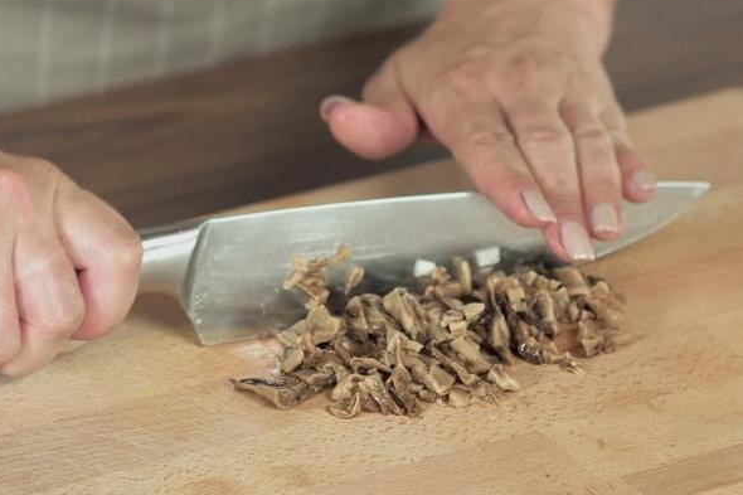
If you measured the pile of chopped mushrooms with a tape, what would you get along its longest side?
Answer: It's about 15.0 cm long.
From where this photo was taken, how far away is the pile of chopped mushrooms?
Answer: The camera is 84.7 cm from the pile of chopped mushrooms.
